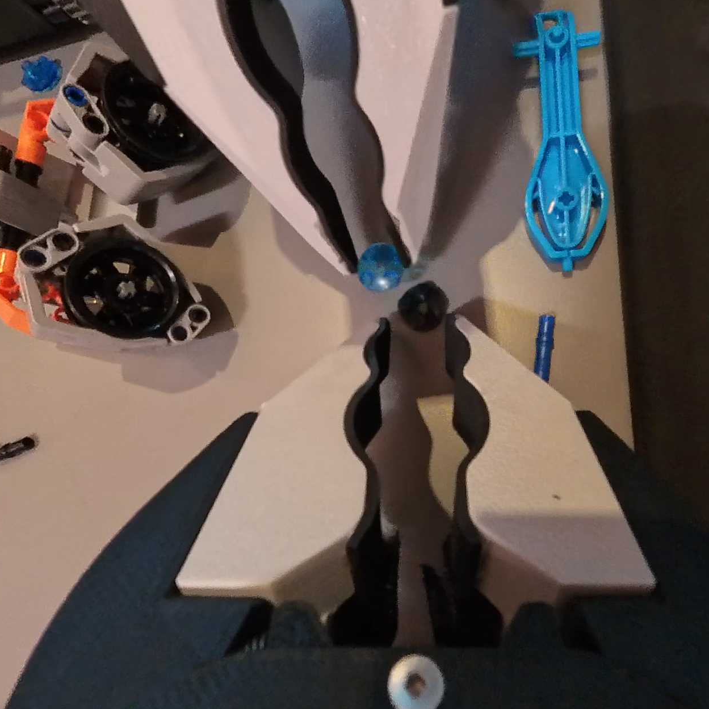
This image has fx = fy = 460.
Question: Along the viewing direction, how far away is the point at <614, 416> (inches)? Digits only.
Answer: 5.2

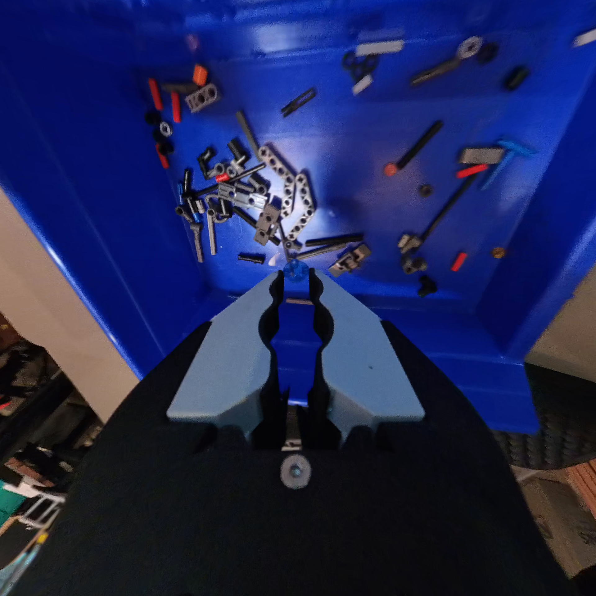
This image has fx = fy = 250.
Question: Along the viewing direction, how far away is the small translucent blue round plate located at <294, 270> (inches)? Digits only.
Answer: 5.7

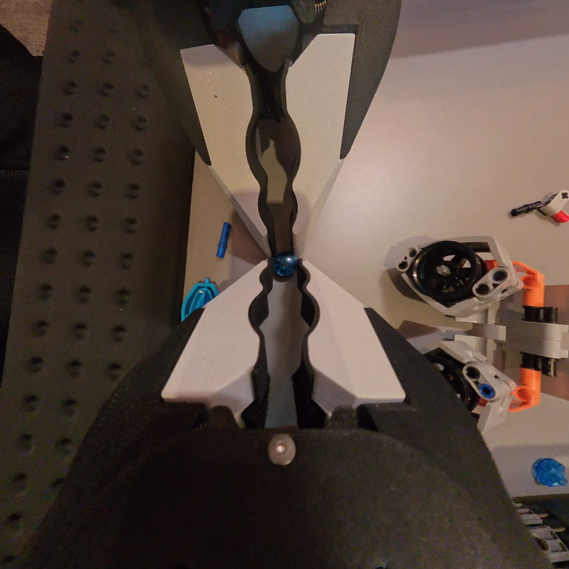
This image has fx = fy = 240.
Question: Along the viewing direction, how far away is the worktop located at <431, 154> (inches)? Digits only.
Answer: 6.4

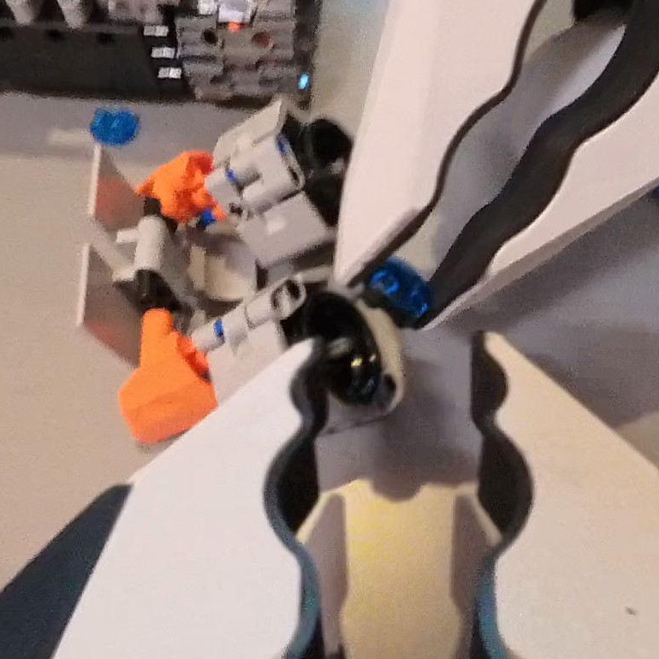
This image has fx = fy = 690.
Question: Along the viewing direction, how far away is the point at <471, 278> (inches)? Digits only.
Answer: 5.6

